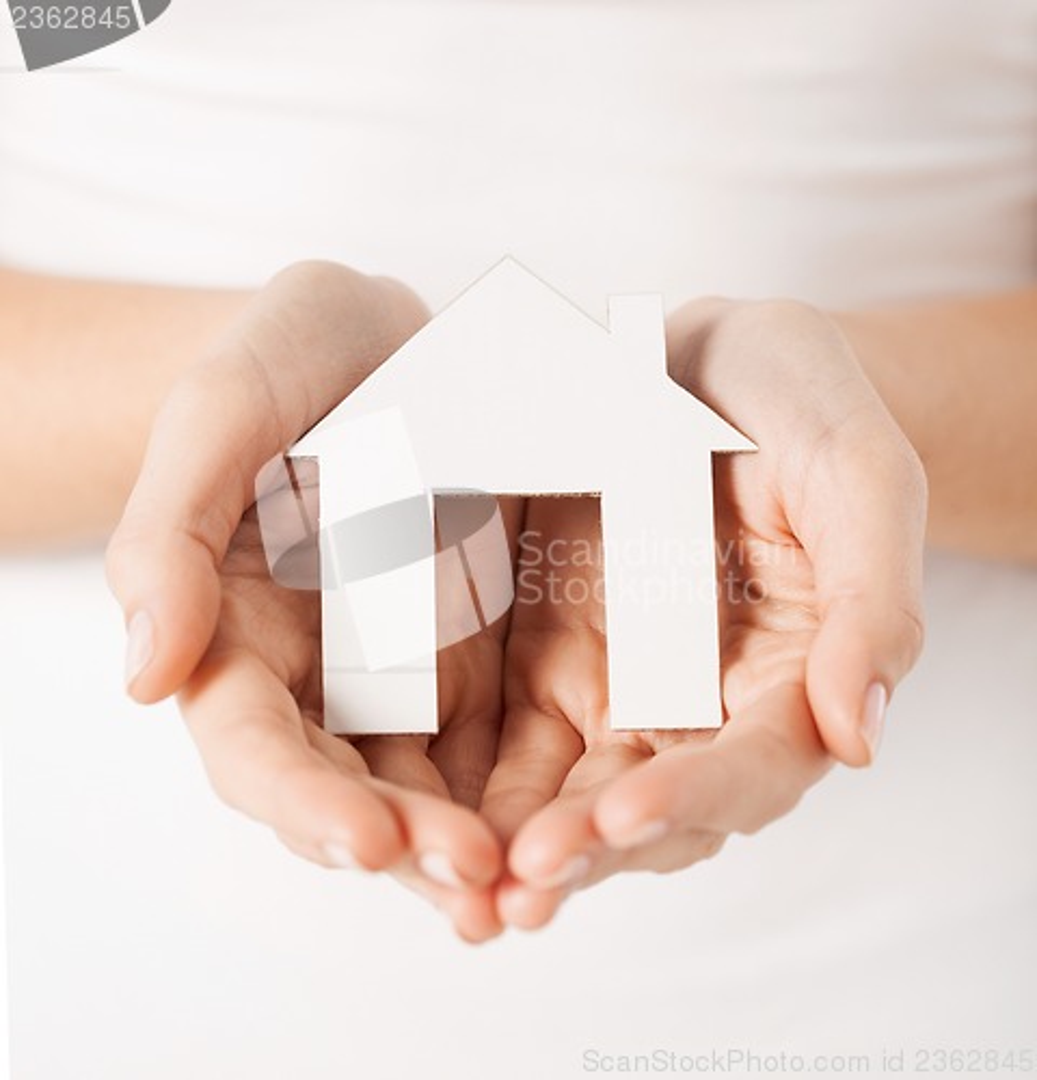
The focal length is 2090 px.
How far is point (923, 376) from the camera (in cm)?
53.7
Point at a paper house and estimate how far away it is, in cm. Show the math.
Position in the image: (519, 441)
Opposite edges: (325, 605), (701, 402)
Apparent size = √((701 − 325)² + (605 − 402)²) = 427 px
Physical size ≈ 9.6 cm
Depth = focal length × physical size / apparent size = 2090 × 9.6 / 427 = 47.0 cm
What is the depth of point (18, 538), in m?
0.563
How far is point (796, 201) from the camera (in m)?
0.571
